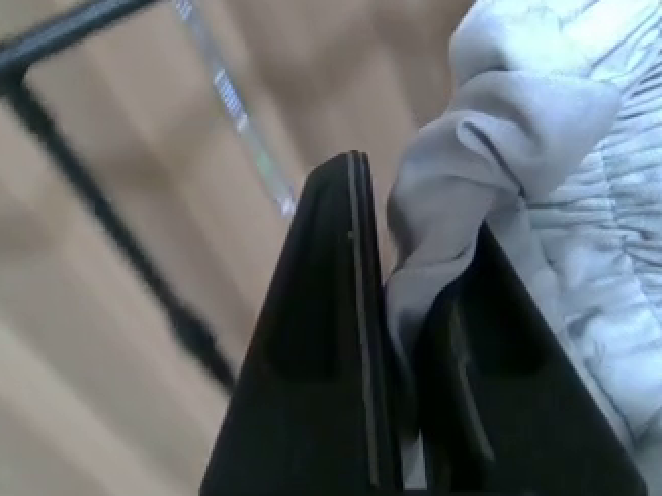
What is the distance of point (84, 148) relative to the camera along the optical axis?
0.782 metres

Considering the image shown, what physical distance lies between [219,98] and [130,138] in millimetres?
135

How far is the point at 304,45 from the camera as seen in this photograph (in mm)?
793

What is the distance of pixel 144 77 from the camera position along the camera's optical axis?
76.5 cm

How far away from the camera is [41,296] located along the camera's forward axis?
2.900 feet

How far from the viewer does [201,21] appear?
710mm

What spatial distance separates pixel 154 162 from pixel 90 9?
44.0 centimetres

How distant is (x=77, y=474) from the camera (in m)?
1.118

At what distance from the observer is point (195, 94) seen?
2.530ft

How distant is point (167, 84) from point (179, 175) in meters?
0.142

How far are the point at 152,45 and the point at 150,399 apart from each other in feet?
1.897

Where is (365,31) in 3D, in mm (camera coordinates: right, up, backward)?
(42, 266, -802)

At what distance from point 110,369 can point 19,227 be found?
10.64 inches

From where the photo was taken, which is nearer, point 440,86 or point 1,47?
point 1,47

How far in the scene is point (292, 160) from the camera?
0.830 metres

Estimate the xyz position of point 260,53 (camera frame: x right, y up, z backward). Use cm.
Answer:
(-8.2, 22.4, -75.7)

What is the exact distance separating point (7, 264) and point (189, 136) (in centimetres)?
28.0

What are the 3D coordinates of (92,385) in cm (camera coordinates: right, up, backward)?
(-34.7, -19.9, -98.4)

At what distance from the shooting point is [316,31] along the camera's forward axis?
0.790m
